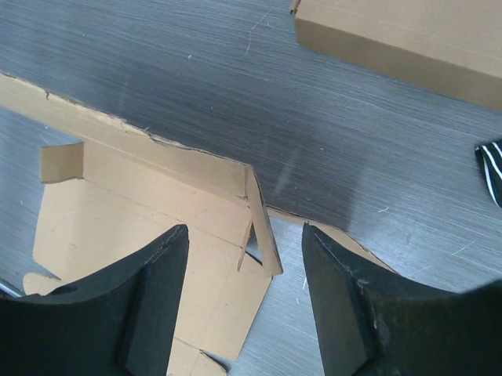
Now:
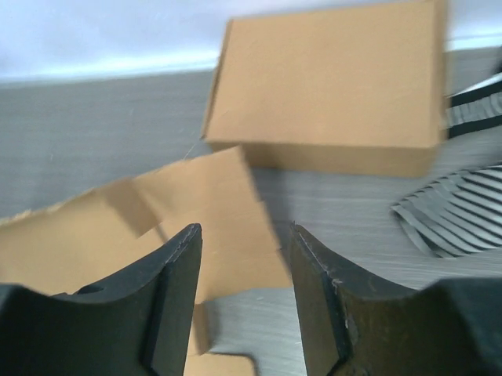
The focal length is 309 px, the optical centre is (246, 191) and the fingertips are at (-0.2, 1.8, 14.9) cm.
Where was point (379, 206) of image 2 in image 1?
[464, 140]
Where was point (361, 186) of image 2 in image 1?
[454, 113]
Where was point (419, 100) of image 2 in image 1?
out of view
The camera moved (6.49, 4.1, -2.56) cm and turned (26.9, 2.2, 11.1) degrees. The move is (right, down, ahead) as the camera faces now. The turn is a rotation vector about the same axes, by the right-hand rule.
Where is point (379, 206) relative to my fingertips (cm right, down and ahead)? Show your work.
Same point in image 1: (464, 140)
Lens distortion: small
Corrected for the turn = (464, 140) rotated by (-26.9, -2.2, -11.1) degrees = (448, 247)
Parallax in x = 448 − 379 = 69 px
Pixels from centre = 448 − 246 = 202 px
Depth = (focal length × move right − pixels from centre × move ahead) ÷ parallax = (309 × 6.49 − 202 × (-2.56)) ÷ 69 = (2005.41 − (-517.12)) ÷ 69 = 2522.53 ÷ 69 = 36.6 cm
Right of the camera = (x − centre x) × depth ÷ focal length = (379 − 246) × 36.6 ÷ 309 = 15.8 cm
Down from the camera = (y − centre y) × depth ÷ focal length = (206 − 191) × 36.6 ÷ 309 = 1.8 cm
From the fingertips = (right, down, depth) − fingertips = (15.8, 1.8, 36.6) − (-0.2, 1.8, 14.9) = (16.0, 0.0, 21.7) cm
Would closing now pinch that exact spot? no
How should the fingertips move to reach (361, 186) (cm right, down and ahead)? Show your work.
Same point in image 1: (454, 113)
Lens distortion: small
Corrected for the turn = (454, 113) rotated by (-26.9, -2.2, -11.1) degrees = (427, 224)
Parallax in x = 427 − 361 = 66 px
Pixels from centre = 427 − 246 = 181 px
Depth = (focal length × move right − pixels from centre × move ahead) ÷ parallax = (309 × 6.49 − 181 × (-2.56)) ÷ 66 = (2005.41 − (-463.36)) ÷ 66 = 2468.77 ÷ 66 = 37.4 cm
Right of the camera = (x − centre x) × depth ÷ focal length = (361 − 246) × 37.4 ÷ 309 = 13.9 cm
Down from the camera = (y − centre y) × depth ÷ focal length = (186 − 191) × 37.4 ÷ 309 = -0.6 cm
From the fingertips = (right, down, depth) − fingertips = (13.9, -0.6, 37.4) − (-0.2, 1.8, 14.9) = (14.1, -2.4, 22.5) cm
Would closing now pinch that exact spot? no
